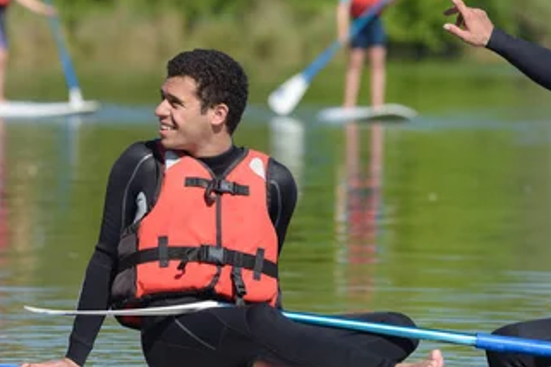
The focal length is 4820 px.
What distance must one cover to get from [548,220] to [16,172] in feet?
24.4

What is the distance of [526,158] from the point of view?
1596 inches

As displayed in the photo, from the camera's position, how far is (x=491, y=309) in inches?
788

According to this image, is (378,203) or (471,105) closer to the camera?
(378,203)

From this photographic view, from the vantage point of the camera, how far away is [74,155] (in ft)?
130

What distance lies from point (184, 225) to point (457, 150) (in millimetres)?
28264

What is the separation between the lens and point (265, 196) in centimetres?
1463

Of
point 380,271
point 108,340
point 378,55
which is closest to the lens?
point 108,340

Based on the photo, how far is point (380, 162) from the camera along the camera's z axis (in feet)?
129

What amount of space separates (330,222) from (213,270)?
46.3ft

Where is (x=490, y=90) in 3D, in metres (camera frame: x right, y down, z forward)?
(3.10, -1.35, 69.61)

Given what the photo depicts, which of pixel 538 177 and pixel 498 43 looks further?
pixel 538 177

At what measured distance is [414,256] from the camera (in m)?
24.6

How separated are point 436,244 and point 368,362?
11.6 m

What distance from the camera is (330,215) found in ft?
96.8

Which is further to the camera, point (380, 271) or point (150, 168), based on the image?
point (380, 271)

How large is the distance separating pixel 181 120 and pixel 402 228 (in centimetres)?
1341

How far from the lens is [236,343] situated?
14.4 metres

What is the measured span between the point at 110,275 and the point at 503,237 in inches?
487

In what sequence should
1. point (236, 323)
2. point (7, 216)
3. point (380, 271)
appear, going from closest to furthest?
point (236, 323) → point (380, 271) → point (7, 216)

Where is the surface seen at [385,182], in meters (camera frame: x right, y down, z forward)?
(0.79, -0.01, 34.81)

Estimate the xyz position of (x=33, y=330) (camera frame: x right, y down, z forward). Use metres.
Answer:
(-0.93, 0.57, 18.62)

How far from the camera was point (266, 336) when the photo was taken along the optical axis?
14319 millimetres
